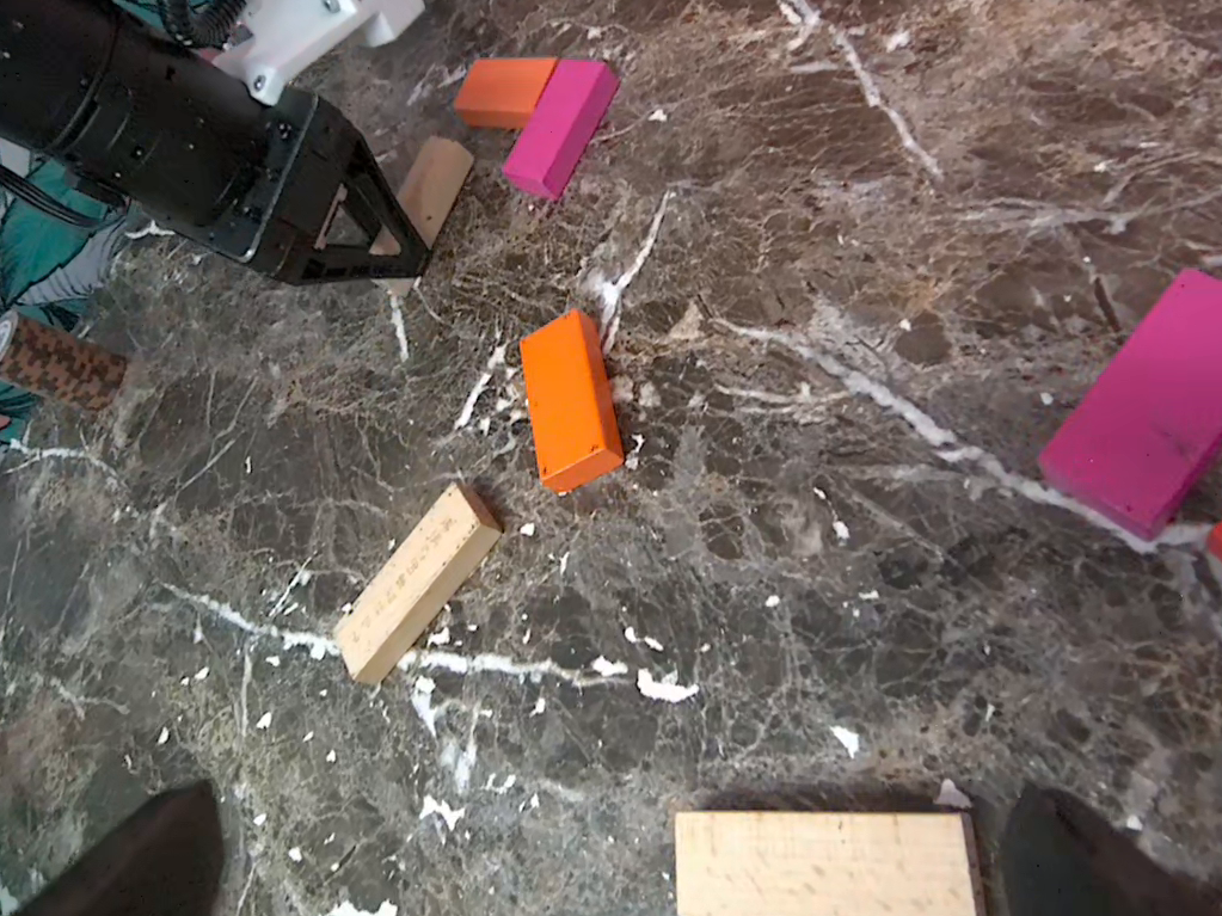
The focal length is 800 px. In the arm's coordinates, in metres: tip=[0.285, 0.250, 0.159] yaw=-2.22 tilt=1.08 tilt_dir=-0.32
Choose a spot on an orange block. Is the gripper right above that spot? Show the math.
Orange block: at (570, 395)
Where the gripper would land: (892, 853)
Offset right in the image ≈ -0.094 m
Offset up in the image ≈ 0.138 m
Image right, in the arm's axes = (cos(yaw), sin(yaw)) = (cos(-2.22), sin(-2.22)) = (-0.605, -0.797)
Image up, in the arm's axes = (-sin(yaw), cos(yaw)) = (0.797, -0.605)
Move = offset right × image right + offset up × image up = -0.094 × (-0.605, -0.797) + 0.138 × (0.797, -0.605) = (0.167, -0.009) m
Goal = tip + move = (0.285, 0.250) + (0.167, -0.009) = (0.452, 0.241) m
Distance to move = √(0.167² + (-0.009)²) = 0.167 m
Lined up (within 0.02 m)? 0.167 ≥ 0.02, so no
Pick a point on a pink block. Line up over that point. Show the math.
Pink block: at (1152, 425)
Where the gripper would land: (892, 853)
Offset right in the image ≈ 0.078 m
Offset up in the image ≈ 0.086 m
Image right, in the arm's axes = (cos(yaw), sin(yaw)) = (cos(-2.22), sin(-2.22)) = (-0.605, -0.797)
Image up, in the arm's axes = (-sin(yaw), cos(yaw)) = (0.797, -0.605)
Move = offset right × image right + offset up × image up = 0.078 × (-0.605, -0.797) + 0.086 × (0.797, -0.605) = (0.021, -0.114) m
Goal = tip + move = (0.285, 0.250) + (0.021, -0.114) = (0.306, 0.136) m
Distance to move = √(0.021² + (-0.114)²) = 0.116 m
Lined up to begin with (within 0.02 m)? 0.116 ≥ 0.02, so no
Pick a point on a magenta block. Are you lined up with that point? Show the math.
Magenta block: at (578, 92)
Where the gripper would land: (892, 853)
Offset right in the image ≈ -0.091 m
Offset up in the image ≈ 0.281 m
Image right, in the arm's axes = (cos(yaw), sin(yaw)) = (cos(-2.22), sin(-2.22)) = (-0.605, -0.797)
Image up, in the arm's axes = (-sin(yaw), cos(yaw)) = (0.797, -0.605)
Move = offset right × image right + offset up × image up = -0.091 × (-0.605, -0.797) + 0.281 × (0.797, -0.605) = (0.279, -0.097) m
Goal = tip + move = (0.285, 0.250) + (0.279, -0.097) = (0.564, 0.153) m
Distance to move = √(0.279² + (-0.097)²) = 0.295 m
Lined up (within 0.02 m)? 0.295 ≥ 0.02, so no
